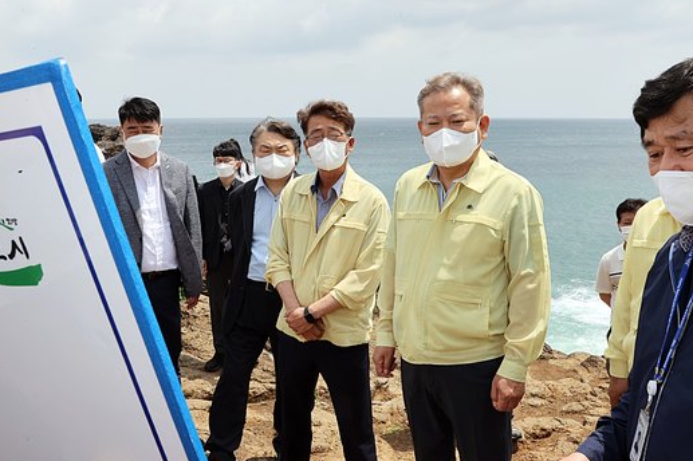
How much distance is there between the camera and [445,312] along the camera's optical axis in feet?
9.42

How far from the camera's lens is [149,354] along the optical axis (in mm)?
865

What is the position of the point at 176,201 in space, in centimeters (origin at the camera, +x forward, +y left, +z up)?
(448, 112, 19)

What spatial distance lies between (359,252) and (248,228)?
1069 mm

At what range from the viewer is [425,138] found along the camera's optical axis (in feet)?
10.0

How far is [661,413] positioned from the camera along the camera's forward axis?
68.3 inches

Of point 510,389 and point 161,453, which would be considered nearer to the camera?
point 161,453

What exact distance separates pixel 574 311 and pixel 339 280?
12363 mm

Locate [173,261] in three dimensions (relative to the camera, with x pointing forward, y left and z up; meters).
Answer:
(4.52, 1.14, -0.21)

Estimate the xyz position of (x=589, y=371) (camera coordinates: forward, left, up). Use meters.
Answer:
(7.53, -2.66, -1.55)

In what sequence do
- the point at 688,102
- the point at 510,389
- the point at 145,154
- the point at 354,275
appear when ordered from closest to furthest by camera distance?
1. the point at 688,102
2. the point at 510,389
3. the point at 354,275
4. the point at 145,154

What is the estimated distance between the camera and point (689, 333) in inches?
67.8

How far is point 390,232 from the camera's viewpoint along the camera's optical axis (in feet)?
10.8

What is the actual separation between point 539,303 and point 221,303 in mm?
4458

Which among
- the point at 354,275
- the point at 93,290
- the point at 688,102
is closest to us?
the point at 93,290

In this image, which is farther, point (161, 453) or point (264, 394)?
point (264, 394)

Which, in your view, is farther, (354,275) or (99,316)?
(354,275)

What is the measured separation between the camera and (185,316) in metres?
8.23

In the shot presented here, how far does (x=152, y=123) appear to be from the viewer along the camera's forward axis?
4.33 metres

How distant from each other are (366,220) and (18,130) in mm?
2750

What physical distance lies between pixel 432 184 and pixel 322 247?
768 mm

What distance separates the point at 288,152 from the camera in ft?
14.3

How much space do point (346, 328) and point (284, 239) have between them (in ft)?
2.10
